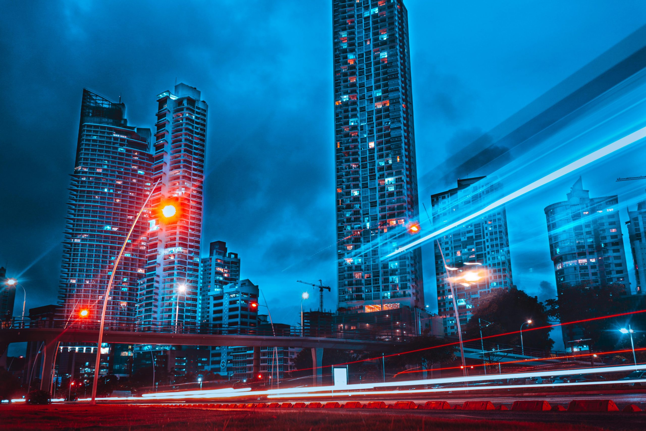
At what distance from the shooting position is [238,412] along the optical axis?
15.8 m

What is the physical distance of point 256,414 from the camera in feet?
46.6

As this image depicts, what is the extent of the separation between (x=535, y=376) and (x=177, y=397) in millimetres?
35506

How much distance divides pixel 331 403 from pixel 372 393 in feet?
55.5

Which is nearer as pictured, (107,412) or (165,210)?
(107,412)

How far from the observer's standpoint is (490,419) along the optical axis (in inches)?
411

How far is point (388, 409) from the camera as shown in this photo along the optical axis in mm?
16469

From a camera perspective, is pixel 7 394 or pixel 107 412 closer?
pixel 107 412

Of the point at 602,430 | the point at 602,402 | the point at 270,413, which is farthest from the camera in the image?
the point at 270,413

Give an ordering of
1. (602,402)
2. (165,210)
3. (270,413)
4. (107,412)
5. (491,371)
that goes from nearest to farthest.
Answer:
(602,402)
(270,413)
(107,412)
(165,210)
(491,371)

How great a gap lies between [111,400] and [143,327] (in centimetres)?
829

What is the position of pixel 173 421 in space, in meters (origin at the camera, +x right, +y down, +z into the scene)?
(-3.69, 5.06, 12.01)

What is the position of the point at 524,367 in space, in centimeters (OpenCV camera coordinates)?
(3050, 2293, 7375)

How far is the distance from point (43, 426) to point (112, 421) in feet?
6.17

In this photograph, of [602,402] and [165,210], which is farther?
[165,210]

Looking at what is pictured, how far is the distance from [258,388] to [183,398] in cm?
1793

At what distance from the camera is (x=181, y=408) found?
21.2m

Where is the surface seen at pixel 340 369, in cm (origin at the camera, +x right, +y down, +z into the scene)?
(132, 1190, 3772)

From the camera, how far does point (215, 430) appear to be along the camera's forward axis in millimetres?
9375

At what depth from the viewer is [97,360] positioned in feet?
109

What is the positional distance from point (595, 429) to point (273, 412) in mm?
10004

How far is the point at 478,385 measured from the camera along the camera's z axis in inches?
1662

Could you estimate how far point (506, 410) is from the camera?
13609 millimetres
